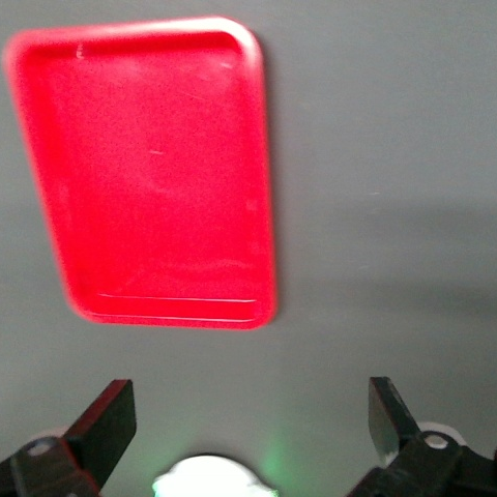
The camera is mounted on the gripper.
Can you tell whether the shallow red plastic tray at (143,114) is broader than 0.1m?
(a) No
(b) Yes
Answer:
(b) Yes
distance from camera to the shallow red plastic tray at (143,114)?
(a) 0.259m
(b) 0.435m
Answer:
(b) 0.435m
